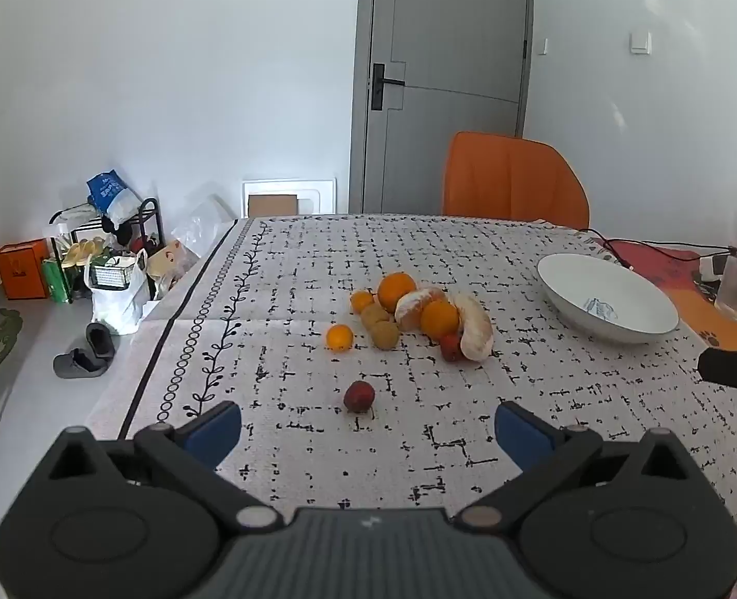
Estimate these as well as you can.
Find the depth of the rack located at (156, 218). Answer in centimeters. Answer in JSON. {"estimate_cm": 176.4}
the camera and the empty white bowl located at (607, 299) less than 23 centimetres apart? Answer in JSON. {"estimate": false}
Please report the distance between the lens and the small orange located at (339, 338). Answer in centimeters. Answer in JSON. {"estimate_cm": 34.4}
nearer the camera? pixel (79, 135) or the single red fruit located at (359, 395)
Answer in JSON. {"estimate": "single red fruit located at (359, 395)"}
Need to know the nearer one: pixel (589, 361) or pixel (241, 63). Answer in JSON. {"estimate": "pixel (589, 361)"}
Which of pixel (625, 472) and pixel (72, 295) is the camera farther from? Answer in JSON. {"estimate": "pixel (72, 295)"}
depth check: pixel (661, 401) vs pixel (384, 132), which is farther
Answer in JSON. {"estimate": "pixel (384, 132)"}
